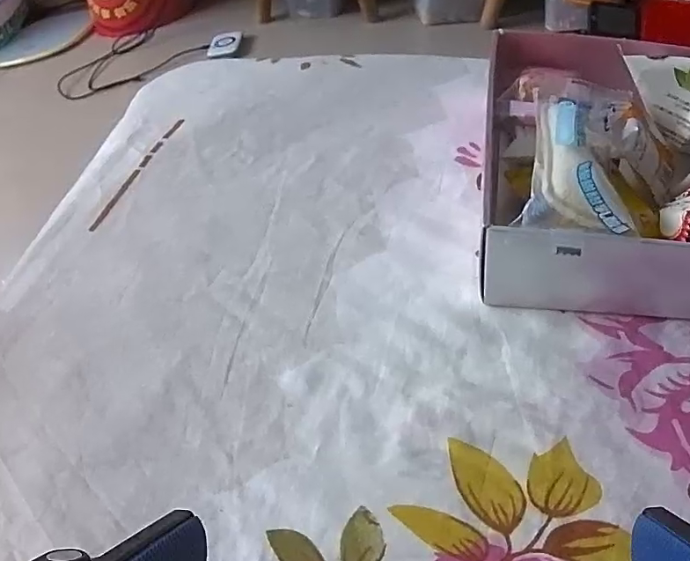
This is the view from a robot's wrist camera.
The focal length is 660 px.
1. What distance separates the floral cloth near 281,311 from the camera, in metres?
0.305 meters
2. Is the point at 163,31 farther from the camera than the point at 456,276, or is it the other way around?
the point at 163,31
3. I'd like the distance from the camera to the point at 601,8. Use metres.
0.906 meters
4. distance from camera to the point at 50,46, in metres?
1.368 meters
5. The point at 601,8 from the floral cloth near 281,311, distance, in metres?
0.855 meters
